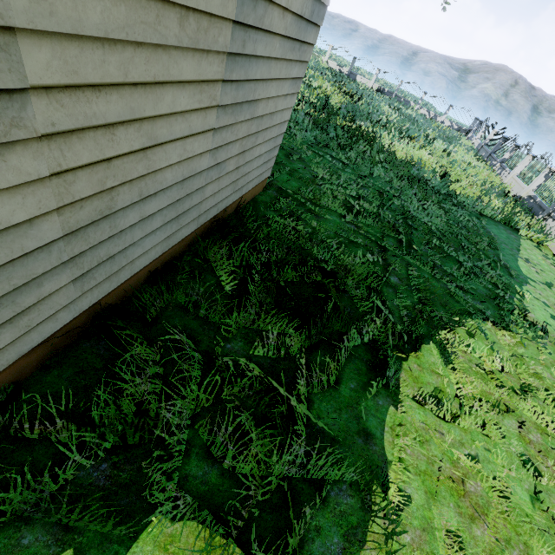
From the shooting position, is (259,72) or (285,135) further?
(285,135)

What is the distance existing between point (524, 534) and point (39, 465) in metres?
5.01

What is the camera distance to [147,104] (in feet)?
7.26

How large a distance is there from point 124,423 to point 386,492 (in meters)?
2.76

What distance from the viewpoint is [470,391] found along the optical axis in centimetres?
422

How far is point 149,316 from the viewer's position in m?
3.43

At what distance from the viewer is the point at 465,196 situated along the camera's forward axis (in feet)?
39.3

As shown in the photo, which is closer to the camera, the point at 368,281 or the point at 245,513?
the point at 245,513

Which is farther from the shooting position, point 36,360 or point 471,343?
point 471,343

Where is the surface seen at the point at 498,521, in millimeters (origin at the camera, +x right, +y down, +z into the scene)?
(2451, 2711, 3082)

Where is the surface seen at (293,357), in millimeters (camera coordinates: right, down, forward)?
(216, 1078, 3730)

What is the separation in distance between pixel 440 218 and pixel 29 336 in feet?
35.4

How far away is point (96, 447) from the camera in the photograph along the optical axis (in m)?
2.41

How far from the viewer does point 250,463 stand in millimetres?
2645

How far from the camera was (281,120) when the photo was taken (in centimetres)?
528

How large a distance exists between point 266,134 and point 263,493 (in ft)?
16.9

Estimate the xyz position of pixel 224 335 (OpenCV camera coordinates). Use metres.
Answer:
(-0.69, 0.75, 3.61)

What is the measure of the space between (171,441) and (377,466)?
2.13 metres

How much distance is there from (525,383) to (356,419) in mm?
3875

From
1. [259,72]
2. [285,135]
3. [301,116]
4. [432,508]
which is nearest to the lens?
[432,508]

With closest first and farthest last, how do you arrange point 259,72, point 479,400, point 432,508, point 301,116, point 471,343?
1. point 432,508
2. point 259,72
3. point 479,400
4. point 471,343
5. point 301,116

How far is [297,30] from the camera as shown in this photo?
3982 mm

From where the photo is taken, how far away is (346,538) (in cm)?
257
